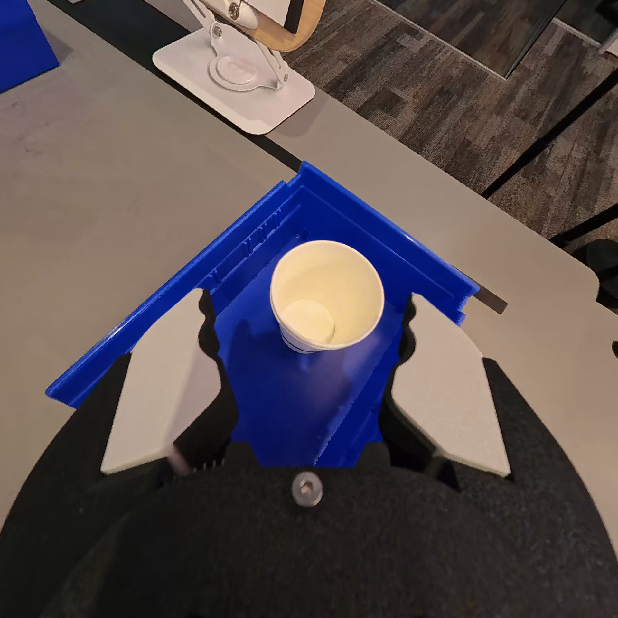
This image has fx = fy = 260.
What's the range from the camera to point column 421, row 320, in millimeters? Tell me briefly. The distance from the camera to point column 421, row 320 is 101 millimeters.
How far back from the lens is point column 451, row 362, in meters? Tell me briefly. The estimated depth of point column 451, row 362 from the camera is 0.083 meters.
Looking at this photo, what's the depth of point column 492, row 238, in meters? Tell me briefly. The distance between the lens and point column 492, row 238 is 0.406 meters.
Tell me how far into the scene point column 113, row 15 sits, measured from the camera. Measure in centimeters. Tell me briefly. Point column 113, row 15 sits 42.6 centimeters from the camera.
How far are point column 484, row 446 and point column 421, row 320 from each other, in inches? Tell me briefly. Going straight from point column 484, row 446 to point column 421, row 320 covers 2.0 inches.
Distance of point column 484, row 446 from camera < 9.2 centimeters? Yep
